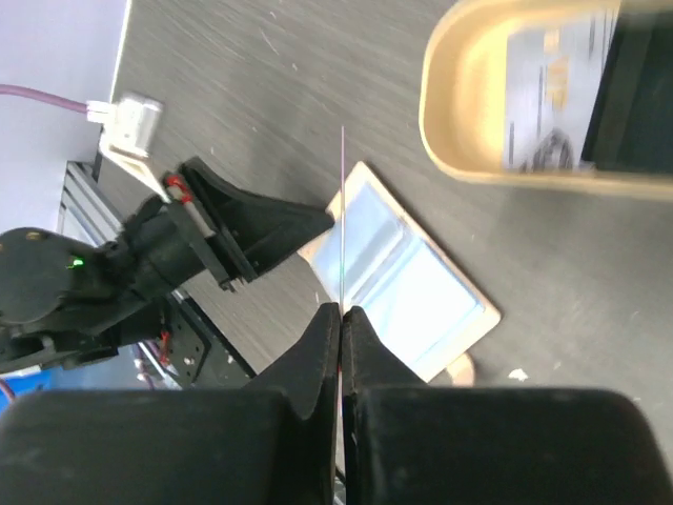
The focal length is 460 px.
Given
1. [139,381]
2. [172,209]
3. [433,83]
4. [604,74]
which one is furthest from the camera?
[139,381]

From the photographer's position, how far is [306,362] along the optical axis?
9.2 cm

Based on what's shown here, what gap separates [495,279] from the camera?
302 mm

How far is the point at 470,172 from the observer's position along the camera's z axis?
276 mm

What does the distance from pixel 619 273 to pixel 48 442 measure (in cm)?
28.9

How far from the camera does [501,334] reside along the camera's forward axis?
0.304 m

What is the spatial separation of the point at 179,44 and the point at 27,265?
326 millimetres

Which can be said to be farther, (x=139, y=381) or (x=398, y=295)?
(x=139, y=381)

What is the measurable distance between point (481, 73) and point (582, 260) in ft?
0.438

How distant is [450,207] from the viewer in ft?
1.041

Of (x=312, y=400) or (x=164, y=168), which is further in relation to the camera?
(x=164, y=168)

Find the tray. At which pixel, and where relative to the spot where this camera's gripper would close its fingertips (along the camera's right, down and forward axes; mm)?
[445,138], offset (68, -92, 138)

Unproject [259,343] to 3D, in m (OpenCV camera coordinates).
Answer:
(-0.079, 0.093, 0.467)

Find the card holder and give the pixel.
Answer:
(403, 285)

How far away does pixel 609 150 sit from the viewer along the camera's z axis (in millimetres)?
247

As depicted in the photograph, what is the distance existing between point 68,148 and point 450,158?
0.627m

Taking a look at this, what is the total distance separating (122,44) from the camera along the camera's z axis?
0.566m

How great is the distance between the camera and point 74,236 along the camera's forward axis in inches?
28.22

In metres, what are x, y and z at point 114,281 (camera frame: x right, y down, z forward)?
(-0.158, 0.021, 0.327)
